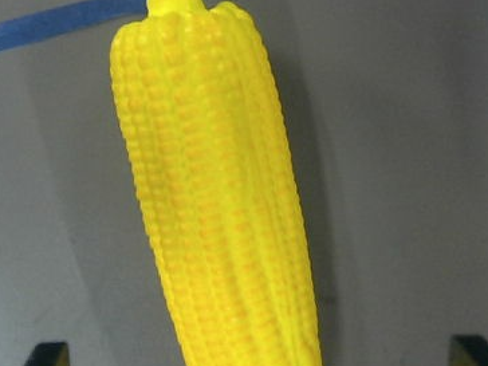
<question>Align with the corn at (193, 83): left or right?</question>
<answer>left</answer>
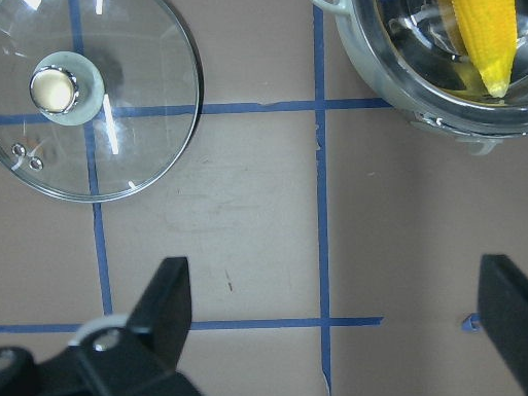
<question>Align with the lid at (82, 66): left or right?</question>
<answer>left</answer>
